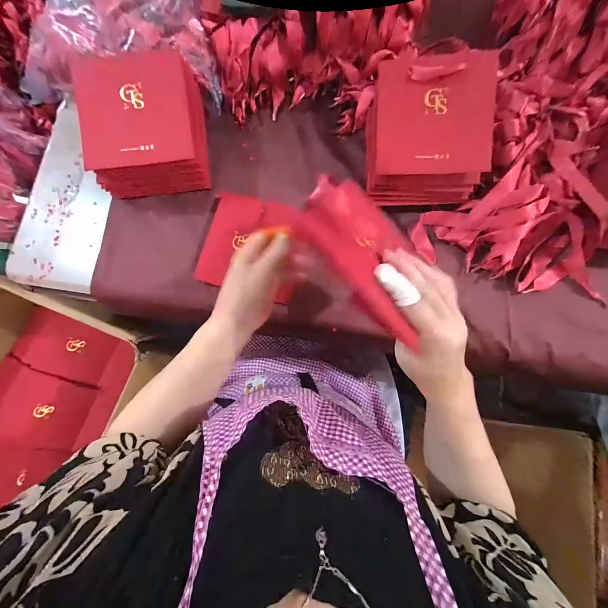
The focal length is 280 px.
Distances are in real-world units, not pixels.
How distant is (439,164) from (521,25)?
288 mm

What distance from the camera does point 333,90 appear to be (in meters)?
0.45

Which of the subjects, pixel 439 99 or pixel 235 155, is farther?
pixel 235 155

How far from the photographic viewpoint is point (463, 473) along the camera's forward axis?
0.980 ft

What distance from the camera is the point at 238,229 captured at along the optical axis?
412 millimetres

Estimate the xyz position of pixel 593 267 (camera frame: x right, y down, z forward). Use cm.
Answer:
(42.4, -5.4, 40.8)

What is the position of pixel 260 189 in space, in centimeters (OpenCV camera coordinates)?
(-6.7, -17.5, 42.6)

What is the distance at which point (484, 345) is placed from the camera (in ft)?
1.27

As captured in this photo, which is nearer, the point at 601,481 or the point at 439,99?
the point at 439,99

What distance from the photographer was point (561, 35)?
417 mm

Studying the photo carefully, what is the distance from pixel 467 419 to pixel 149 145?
498 millimetres

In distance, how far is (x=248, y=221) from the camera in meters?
0.42

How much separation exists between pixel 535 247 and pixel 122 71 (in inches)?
24.11

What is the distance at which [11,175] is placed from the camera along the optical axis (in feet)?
1.67

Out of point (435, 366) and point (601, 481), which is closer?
point (435, 366)

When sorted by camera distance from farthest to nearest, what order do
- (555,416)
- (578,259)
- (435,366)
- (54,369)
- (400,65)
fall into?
(555,416) > (54,369) > (578,259) > (400,65) > (435,366)

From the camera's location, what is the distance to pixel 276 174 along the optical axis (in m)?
0.43

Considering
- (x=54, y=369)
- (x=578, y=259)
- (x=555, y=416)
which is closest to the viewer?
(x=578, y=259)

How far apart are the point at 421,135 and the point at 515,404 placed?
45.97 inches

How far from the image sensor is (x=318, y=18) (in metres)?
0.39

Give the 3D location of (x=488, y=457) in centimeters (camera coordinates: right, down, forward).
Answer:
(19.8, 16.4, 29.9)

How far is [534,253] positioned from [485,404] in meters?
1.07

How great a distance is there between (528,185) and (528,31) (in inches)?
10.44
